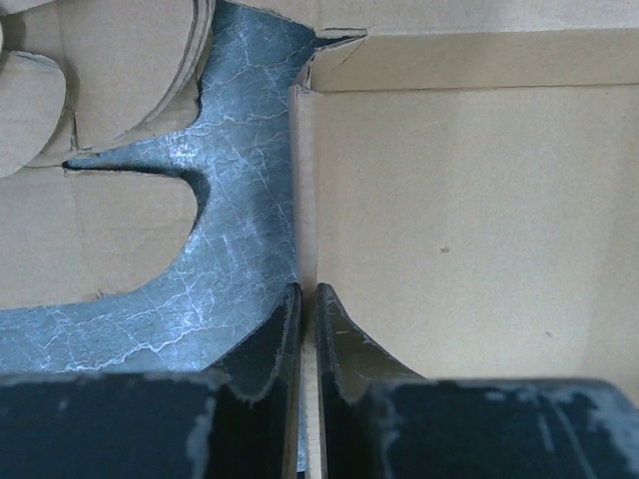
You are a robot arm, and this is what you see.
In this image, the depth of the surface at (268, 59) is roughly 17.0 centimetres.
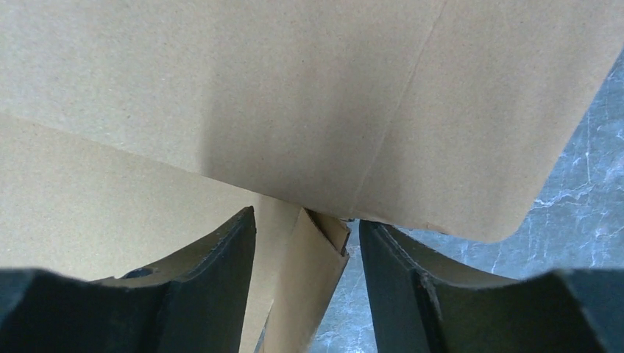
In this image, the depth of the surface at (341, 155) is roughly 11.4 centimetres.
